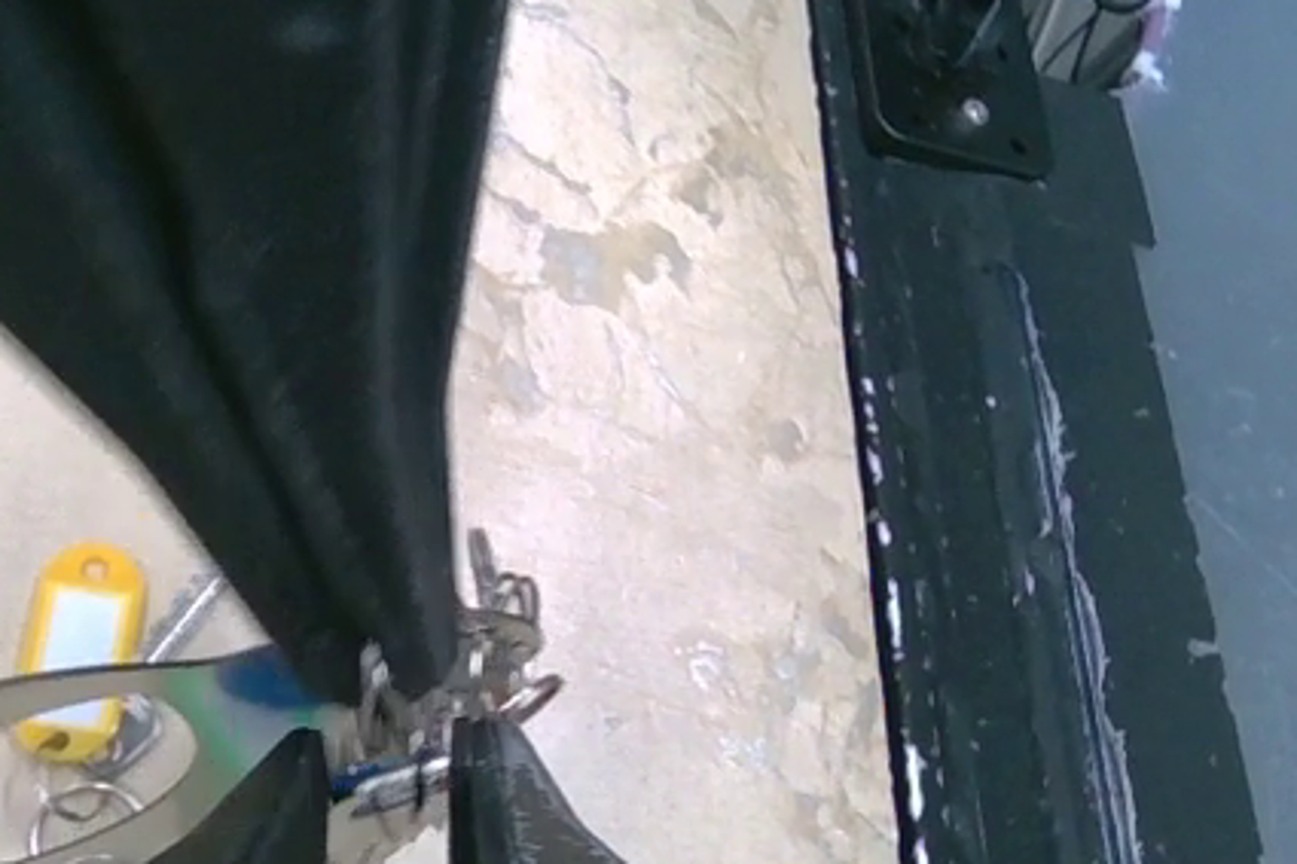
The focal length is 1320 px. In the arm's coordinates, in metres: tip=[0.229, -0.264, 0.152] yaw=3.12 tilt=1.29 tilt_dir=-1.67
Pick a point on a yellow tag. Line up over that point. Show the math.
Yellow tag: at (90, 593)
Going straight down, the gripper lands at: (405, 745)
Error right in the picture ≈ -0.038 m
Error up in the picture ≈ 0.067 m
Picture right, in the arm's axes = (cos(yaw), sin(yaw)) = (cos(3.12), sin(3.12)) = (-1.000, 0.022)
Picture up, in the arm's axes = (-sin(yaw), cos(yaw)) = (-0.022, -1.000)
Move = error right × picture right + error up × picture up = -0.038 × (-1.000, 0.022) + 0.067 × (-0.022, -1.000) = (0.037, -0.068) m
New position = tip + move = (0.229, -0.264) + (0.037, -0.068) = (0.266, -0.332) m
Distance to move = √(0.037² + (-0.068)²) = 0.077 m
Lined up before moving (within 0.02 m)? 0.077 ≥ 0.02, so no
